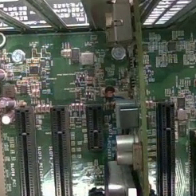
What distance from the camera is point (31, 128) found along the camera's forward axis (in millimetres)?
184

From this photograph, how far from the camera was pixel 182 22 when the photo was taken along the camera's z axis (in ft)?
0.582

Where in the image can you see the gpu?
(143, 148)

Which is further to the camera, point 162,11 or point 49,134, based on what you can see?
point 49,134

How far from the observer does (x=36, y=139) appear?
187mm

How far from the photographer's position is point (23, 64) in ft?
0.605

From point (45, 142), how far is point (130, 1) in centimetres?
10.3

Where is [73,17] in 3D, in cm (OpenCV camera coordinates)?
(-1.1, -3.8, 14.7)

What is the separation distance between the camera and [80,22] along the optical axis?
0.162 metres

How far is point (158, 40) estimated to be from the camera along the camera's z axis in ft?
0.596

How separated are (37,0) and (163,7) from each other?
0.050 metres

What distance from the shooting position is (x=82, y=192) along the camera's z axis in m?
0.189

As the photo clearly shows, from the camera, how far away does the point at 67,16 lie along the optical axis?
5.68 inches

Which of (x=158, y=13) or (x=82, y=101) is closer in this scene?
(x=158, y=13)

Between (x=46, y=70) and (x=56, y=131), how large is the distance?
1.41 inches

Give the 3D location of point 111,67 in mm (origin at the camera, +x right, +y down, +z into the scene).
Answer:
(8, -18, 183)

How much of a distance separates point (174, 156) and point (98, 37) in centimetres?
8.2
